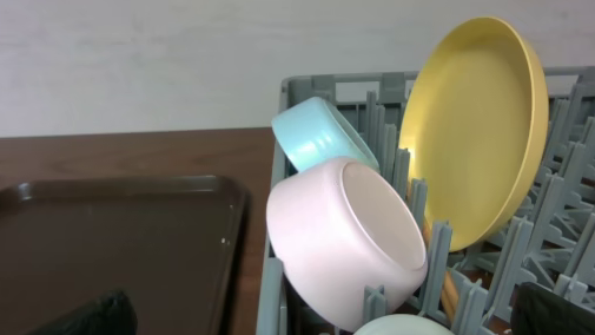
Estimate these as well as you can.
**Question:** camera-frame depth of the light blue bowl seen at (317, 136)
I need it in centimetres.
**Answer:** 31.6 centimeters

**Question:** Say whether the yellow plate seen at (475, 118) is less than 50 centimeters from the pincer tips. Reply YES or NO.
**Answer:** YES

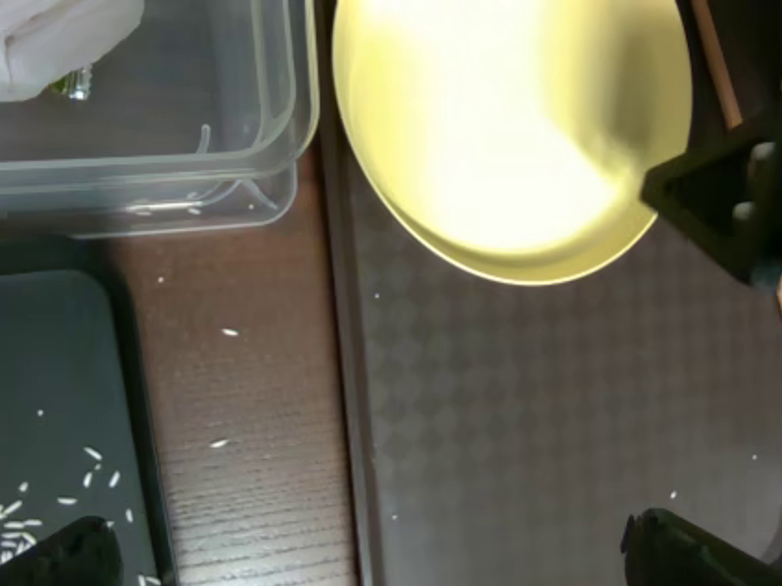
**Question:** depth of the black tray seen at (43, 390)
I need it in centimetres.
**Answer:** 22.9 centimeters

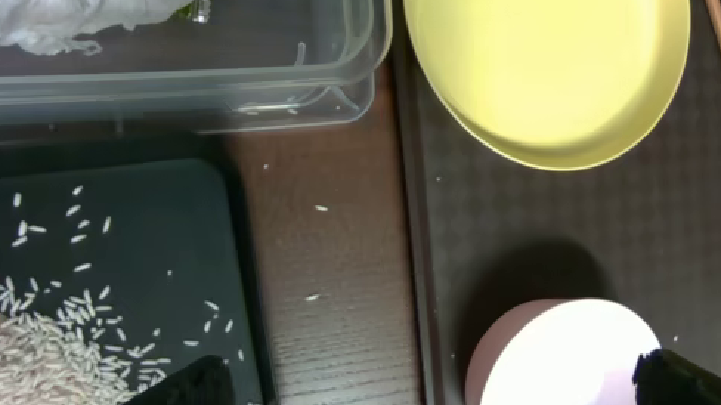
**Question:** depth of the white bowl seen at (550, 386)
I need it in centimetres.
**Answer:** 28.7 centimeters

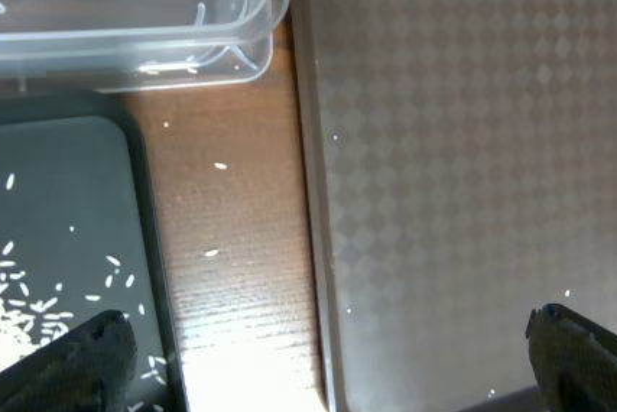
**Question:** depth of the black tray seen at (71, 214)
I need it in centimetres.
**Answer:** 22.8 centimeters

